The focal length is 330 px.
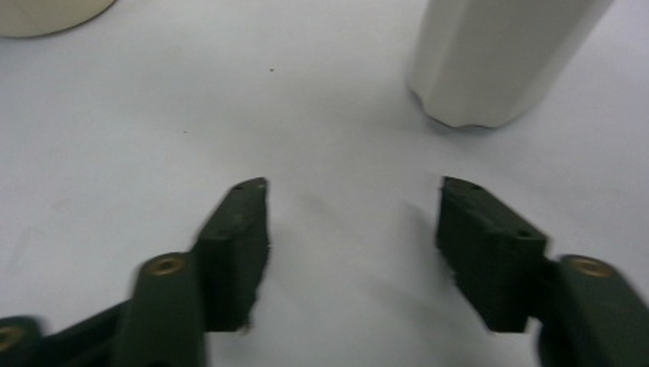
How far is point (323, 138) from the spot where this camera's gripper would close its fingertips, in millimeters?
31

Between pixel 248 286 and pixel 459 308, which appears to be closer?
pixel 248 286

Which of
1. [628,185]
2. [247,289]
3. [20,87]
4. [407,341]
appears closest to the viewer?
[247,289]

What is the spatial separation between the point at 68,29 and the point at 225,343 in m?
0.17

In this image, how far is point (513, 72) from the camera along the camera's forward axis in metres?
0.11

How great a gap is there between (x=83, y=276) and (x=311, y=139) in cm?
9.0

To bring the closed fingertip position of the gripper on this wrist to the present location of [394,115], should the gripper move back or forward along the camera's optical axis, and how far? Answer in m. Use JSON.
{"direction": "forward", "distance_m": 0.023}

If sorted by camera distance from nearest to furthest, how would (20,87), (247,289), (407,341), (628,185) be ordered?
(247,289)
(407,341)
(628,185)
(20,87)

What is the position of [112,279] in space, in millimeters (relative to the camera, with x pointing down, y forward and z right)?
(31, 106, -68)

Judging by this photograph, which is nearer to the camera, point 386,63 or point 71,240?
point 71,240

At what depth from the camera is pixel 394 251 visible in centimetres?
11.0

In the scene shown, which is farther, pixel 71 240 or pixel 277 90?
pixel 277 90

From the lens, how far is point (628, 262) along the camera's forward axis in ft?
0.35

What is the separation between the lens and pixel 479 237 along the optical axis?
0.238 feet

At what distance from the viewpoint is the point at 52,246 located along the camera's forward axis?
0.11m

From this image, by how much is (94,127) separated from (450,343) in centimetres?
15.2

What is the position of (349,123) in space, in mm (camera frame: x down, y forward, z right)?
(-24, 134, 10)

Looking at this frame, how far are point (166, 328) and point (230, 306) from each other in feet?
0.06

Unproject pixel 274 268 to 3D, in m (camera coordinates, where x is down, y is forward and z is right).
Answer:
(0.028, 0.108, -0.016)

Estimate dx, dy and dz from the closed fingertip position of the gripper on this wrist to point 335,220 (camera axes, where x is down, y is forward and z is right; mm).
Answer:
(7, 2, -5)

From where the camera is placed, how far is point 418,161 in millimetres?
125

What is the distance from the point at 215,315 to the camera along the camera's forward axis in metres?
0.07

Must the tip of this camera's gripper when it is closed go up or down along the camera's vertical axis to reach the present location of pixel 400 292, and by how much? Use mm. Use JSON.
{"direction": "down", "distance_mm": 28}

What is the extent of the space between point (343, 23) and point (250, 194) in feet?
0.38

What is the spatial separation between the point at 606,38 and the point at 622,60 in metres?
0.01

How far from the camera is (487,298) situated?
71 millimetres

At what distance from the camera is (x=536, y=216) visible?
114mm
